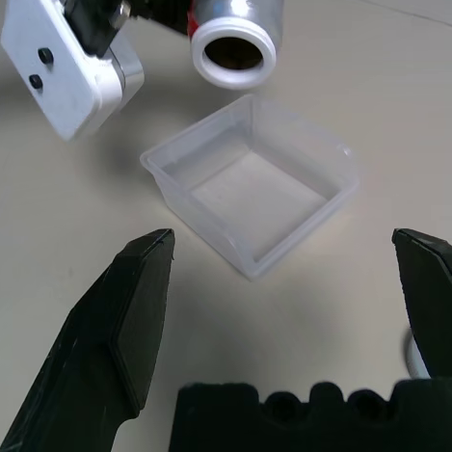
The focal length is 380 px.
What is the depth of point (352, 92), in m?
0.359
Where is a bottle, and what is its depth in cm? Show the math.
Location: (235, 29)
Edge pixels: (190, 39), (280, 39)
Apparent size = 280 - 190 = 90 px
Real size ≈ 5.2 cm
Depth = focal length * real size / apparent size = 380 * 5.2 / 90 = 22.0 cm
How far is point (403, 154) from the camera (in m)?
0.300
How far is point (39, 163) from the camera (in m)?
0.329
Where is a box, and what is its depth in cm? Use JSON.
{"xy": [251, 182], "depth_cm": 29.4}
